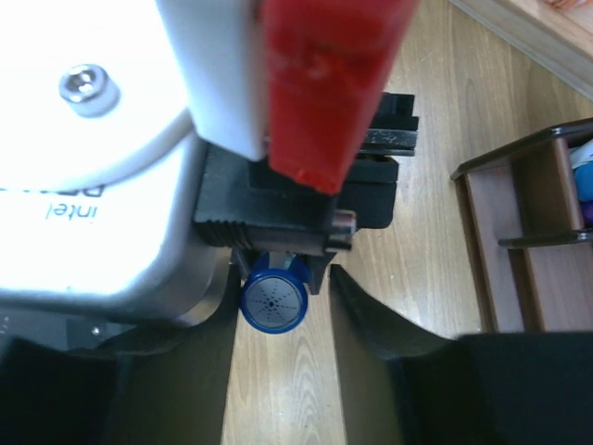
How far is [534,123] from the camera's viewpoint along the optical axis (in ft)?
1.250

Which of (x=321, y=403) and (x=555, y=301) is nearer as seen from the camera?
(x=555, y=301)

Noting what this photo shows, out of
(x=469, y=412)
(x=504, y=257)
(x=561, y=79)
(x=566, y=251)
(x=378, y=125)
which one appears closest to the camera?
(x=469, y=412)

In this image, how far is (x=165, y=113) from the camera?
0.124ft

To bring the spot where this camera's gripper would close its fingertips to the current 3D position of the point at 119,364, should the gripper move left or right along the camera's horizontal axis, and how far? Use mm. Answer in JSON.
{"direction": "left", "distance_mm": 19}

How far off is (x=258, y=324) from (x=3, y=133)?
4.62 inches

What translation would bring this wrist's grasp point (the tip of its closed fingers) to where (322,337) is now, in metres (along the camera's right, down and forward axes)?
(0.033, 0.109, 0.262)

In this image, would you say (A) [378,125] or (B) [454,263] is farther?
(B) [454,263]

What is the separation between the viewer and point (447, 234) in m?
0.392

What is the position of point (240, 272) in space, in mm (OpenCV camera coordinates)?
(-23, 19, 142)

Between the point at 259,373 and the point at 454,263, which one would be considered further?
the point at 259,373

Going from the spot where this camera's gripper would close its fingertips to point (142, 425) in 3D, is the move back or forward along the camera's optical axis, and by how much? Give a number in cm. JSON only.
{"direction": "back", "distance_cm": 8.8}

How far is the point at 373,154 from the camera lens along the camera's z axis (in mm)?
95

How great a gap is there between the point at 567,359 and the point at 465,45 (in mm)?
453

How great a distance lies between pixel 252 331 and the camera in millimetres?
427

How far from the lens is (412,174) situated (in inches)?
15.85

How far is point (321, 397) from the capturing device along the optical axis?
0.407 metres

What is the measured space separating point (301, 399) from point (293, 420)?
0.027 metres

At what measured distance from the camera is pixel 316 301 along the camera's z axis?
41.5cm

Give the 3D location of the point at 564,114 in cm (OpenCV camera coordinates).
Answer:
(27.8, -11.5, 37.6)

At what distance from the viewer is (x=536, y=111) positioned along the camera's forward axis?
1.251ft

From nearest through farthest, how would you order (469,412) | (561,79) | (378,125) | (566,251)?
1. (469,412)
2. (378,125)
3. (566,251)
4. (561,79)

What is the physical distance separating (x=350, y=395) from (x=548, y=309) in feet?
0.926

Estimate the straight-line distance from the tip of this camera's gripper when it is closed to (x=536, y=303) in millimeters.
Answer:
256

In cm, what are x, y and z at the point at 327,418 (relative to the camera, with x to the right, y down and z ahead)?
(3.2, 21.7, 40.5)

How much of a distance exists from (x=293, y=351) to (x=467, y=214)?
246 millimetres

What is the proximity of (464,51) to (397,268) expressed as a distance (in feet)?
0.825
